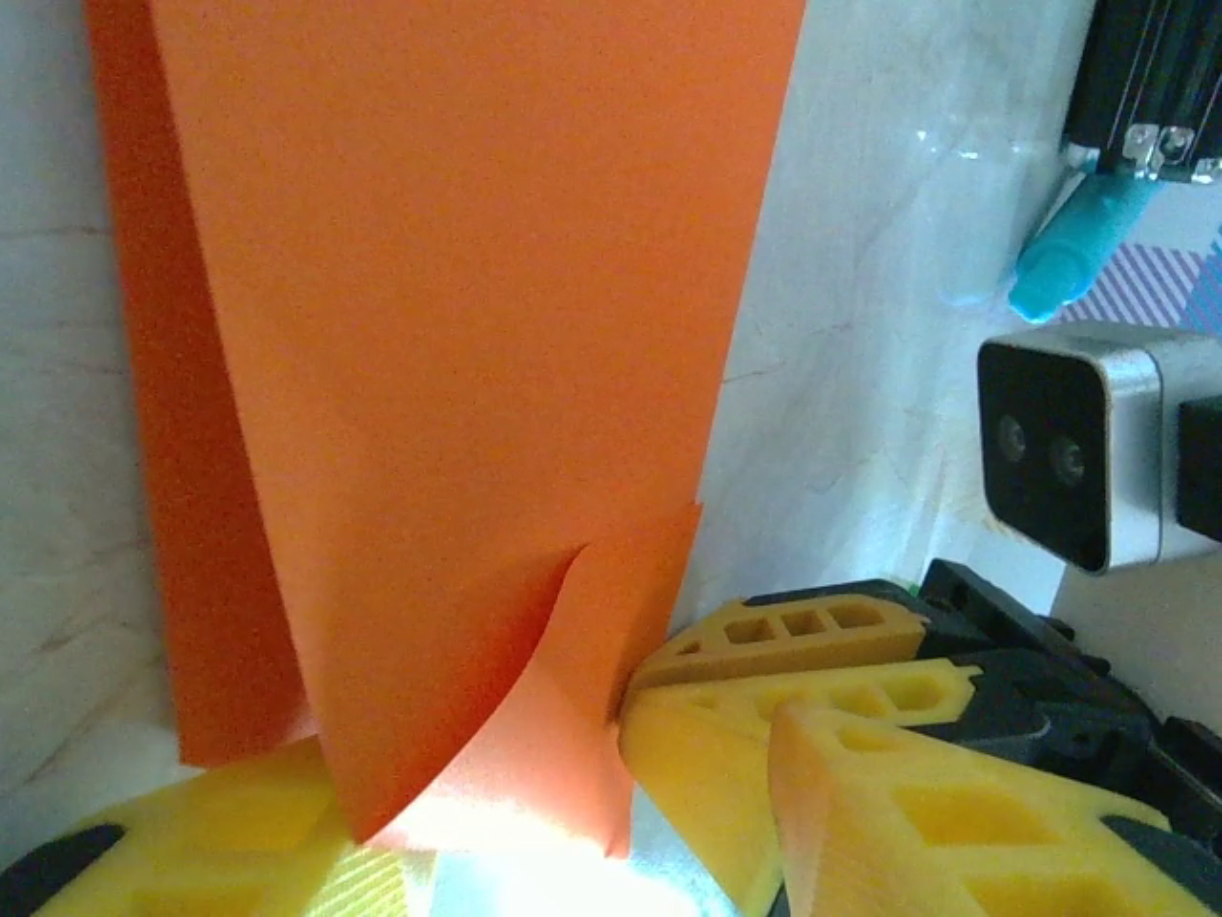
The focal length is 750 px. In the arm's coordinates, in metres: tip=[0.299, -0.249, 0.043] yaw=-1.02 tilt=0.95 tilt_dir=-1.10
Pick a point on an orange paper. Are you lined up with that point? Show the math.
Orange paper: at (472, 214)
Spot straight below the gripper: (475, 668)
Offset right in the picture ≈ 0.007 m
Offset up in the picture ≈ 0.060 m
Picture right, in the arm's axes = (cos(yaw), sin(yaw)) = (cos(-1.02), sin(-1.02)) = (0.523, -0.852)
Picture up, in the arm's axes = (-sin(yaw), cos(yaw)) = (0.852, 0.523)
Move = offset right * picture right + offset up * picture up = 0.007 * (0.523, -0.852) + 0.060 * (0.852, 0.523) = (0.055, 0.025) m
New position = tip + move = (0.299, -0.249) + (0.055, 0.025) = (0.354, -0.224) m
Length of the move = sqrt(0.055^2 + 0.025^2) = 0.060 m
Lined up (within 0.02 m)? 0.060 >= 0.02, so no
